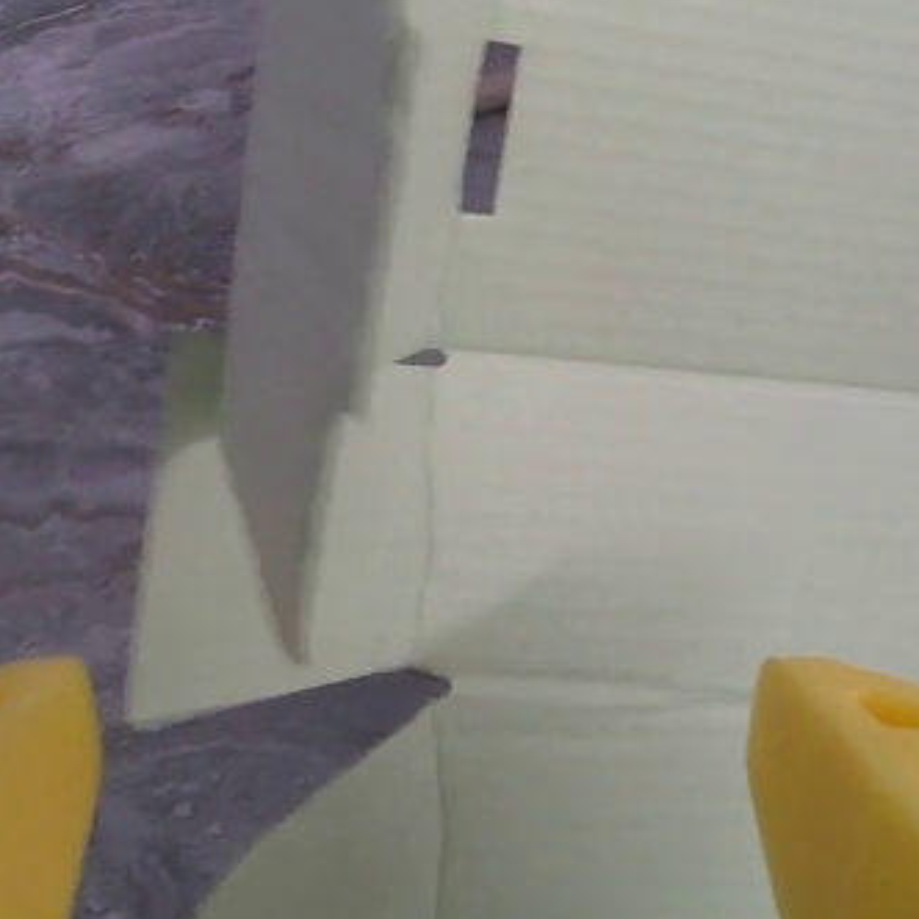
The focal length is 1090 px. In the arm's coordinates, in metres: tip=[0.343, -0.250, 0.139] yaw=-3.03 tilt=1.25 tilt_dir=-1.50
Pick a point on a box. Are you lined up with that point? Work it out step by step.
Box: at (837, 477)
Going straight down, the gripper lands: below the picture
Gap right in the picture ~ 0.061 m
Gap up in the picture ~ 0.050 m
Picture right, in the arm's axes = (cos(yaw), sin(yaw)) = (cos(-3.03), sin(-3.03)) = (-0.994, -0.111)
Picture up, in the arm's axes = (-sin(yaw), cos(yaw)) = (0.111, -0.994)
Move = gap right * picture right + gap up * picture up = 0.061 * (-0.994, -0.111) + 0.050 * (0.111, -0.994) = (-0.055, -0.056) m
Goal = tip + move = (0.343, -0.250) + (-0.055, -0.056) = (0.288, -0.306) m
Length of the move = sqrt((-0.055)**2 + (-0.056)**2) = 0.078 m
Lined up (within 0.02 m)? 0.078 >= 0.02, so no
